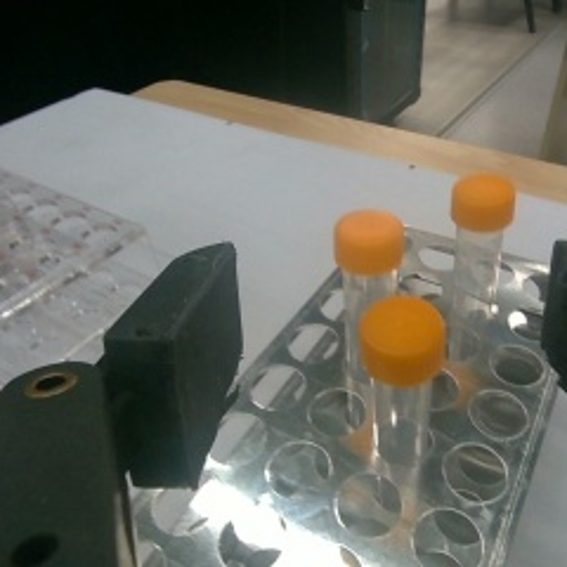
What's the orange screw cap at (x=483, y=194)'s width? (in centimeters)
2.0 centimeters
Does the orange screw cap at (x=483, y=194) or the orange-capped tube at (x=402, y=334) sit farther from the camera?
the orange screw cap
